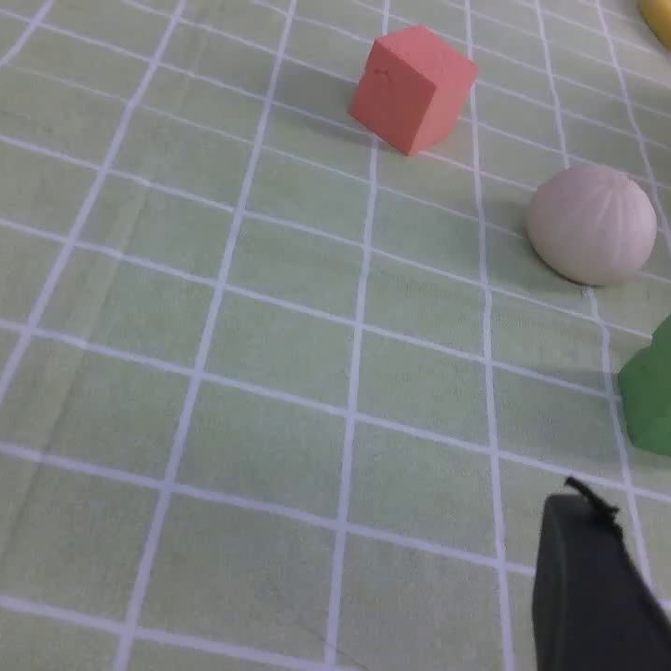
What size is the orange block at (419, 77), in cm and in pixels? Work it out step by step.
True size: about 4.7 cm
Endpoints: (378, 136), (445, 41)
Size in pixels = sqrt((445 - 378)^2 + (136 - 41)^2) = 116 px
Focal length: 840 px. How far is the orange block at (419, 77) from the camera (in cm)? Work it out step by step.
Distance from the camera = focal length * true size / size in pixels = 840 * 4.7 / 116 = 34.0 cm
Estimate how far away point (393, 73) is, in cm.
33.6
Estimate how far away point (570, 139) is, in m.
0.409
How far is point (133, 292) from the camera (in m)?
0.258
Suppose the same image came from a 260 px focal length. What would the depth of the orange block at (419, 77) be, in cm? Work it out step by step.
Distance from the camera = focal length * true size / size in pixels = 260 * 4.7 / 116 = 10.5 cm
